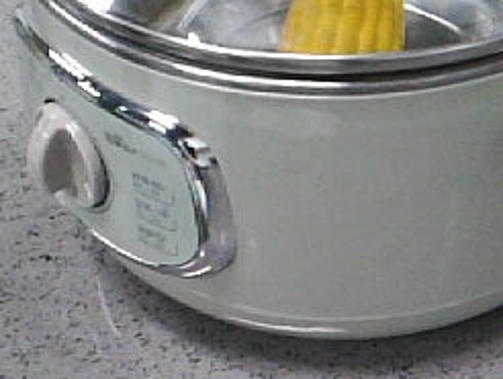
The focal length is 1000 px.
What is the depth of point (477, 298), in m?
0.363
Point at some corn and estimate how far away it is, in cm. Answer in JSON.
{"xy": [344, 13], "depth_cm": 39.6}
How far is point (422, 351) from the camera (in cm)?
39.4
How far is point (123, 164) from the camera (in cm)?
33.3
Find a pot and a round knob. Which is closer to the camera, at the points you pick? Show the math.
Pot: pixel (395, 189), depth ≈ 31.6 cm
Round knob: pixel (62, 158), depth ≈ 35.1 cm
Depths: 31.6 < 35.1
Closer: pot
